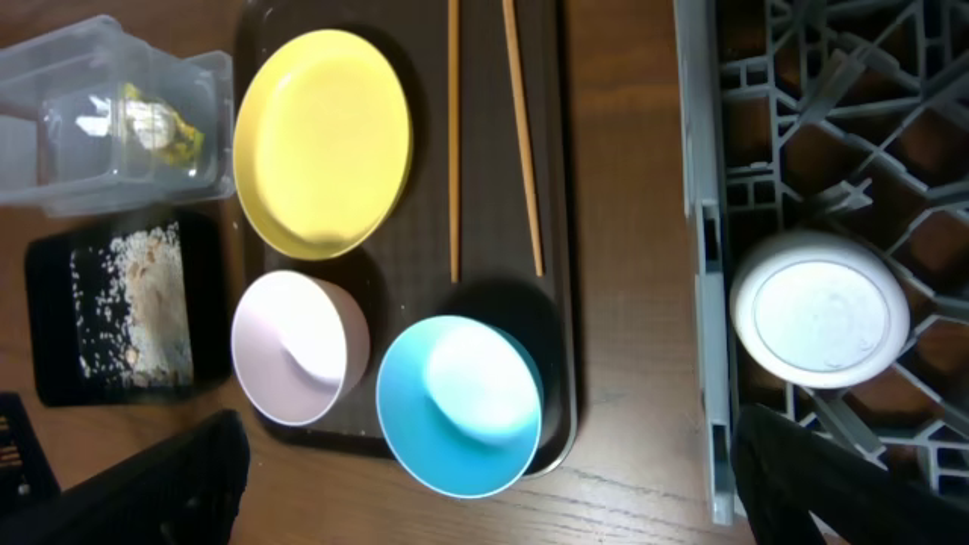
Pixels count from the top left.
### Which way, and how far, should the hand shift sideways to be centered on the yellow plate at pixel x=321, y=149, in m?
left: 0.14 meters

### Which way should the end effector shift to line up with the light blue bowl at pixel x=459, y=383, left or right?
left

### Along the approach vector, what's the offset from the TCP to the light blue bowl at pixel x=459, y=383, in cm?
~23 centimeters

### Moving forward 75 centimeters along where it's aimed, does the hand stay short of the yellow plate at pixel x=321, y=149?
no

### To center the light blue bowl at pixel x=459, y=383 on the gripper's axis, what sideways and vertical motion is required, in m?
left: 0.02 meters, down: 0.16 meters

